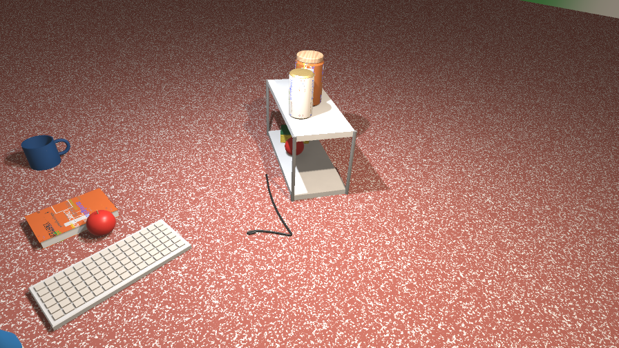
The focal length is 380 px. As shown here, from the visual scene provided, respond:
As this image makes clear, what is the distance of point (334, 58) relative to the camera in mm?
2146

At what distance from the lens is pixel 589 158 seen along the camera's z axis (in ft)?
4.482

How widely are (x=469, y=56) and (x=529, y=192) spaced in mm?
1393

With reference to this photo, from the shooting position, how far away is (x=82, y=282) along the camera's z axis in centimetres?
79.5

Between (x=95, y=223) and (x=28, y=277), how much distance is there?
6.52 inches

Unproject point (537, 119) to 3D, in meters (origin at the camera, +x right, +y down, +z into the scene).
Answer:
(0.966, -0.233, 1.619)

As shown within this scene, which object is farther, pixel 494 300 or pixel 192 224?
pixel 192 224

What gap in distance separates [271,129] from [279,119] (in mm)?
91

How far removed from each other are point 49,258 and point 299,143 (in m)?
0.719

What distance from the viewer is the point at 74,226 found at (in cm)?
92.0

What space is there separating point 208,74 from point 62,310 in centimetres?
132.6

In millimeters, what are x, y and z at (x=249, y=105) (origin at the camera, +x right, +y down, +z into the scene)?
(-248, -285, 1582)

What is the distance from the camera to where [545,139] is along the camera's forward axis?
147.1 cm

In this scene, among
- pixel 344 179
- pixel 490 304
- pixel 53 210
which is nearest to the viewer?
pixel 490 304

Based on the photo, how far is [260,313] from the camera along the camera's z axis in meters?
0.774

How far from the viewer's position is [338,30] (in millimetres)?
2651

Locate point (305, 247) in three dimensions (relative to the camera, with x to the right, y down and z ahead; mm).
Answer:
(-9, 180, 933)

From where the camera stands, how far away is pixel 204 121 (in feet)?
4.744

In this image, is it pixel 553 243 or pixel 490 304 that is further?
pixel 553 243

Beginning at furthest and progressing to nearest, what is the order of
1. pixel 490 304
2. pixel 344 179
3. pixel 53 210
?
pixel 344 179, pixel 53 210, pixel 490 304

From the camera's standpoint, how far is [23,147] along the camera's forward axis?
3.595 feet

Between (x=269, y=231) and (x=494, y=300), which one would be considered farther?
(x=269, y=231)

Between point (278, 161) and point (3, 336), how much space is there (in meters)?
0.807
